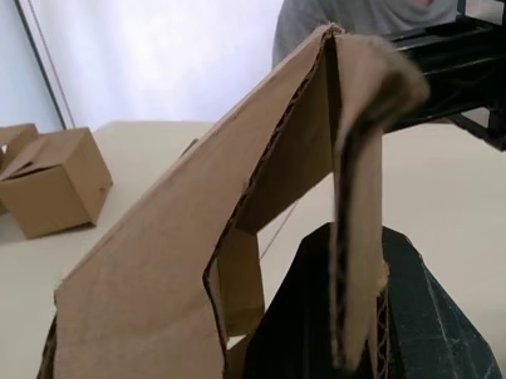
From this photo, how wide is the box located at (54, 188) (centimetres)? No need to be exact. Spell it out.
Twelve centimetres.
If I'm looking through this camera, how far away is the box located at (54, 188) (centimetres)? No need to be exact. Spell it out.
Fifty-one centimetres.
